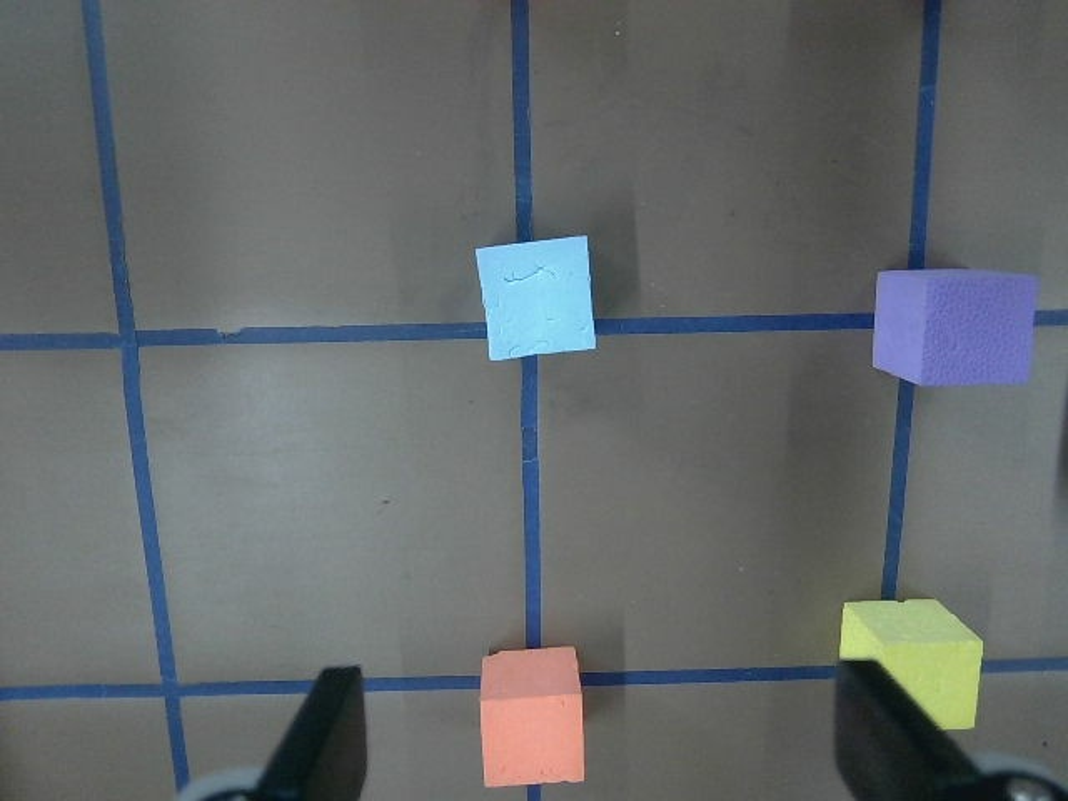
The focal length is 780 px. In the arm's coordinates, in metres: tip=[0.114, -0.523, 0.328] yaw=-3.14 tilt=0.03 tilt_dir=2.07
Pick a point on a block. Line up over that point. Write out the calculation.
Block: at (952, 326)
Spot straight below the gripper: (549, 419)
Gap right in the image ≈ 0.213 m
Gap up in the image ≈ 0.058 m
Image right, in the arm's axes = (cos(yaw), sin(yaw)) = (cos(-3.14), sin(-3.14)) = (-1.000, -0.002)
Image up, in the arm's axes = (-sin(yaw), cos(yaw)) = (0.002, -1.000)
Move = gap right × image right + gap up × image up = 0.213 × (-1.000, -0.002) + 0.058 × (0.002, -1.000) = (-0.213, -0.058) m
New position = tip + move = (0.114, -0.523) + (-0.213, -0.058) = (-0.099, -0.581) m
Length of the move = √((-0.213)² + (-0.058)²) = 0.221 m
Lined up already (within 0.02 m)? 0.221 ≥ 0.02, so no
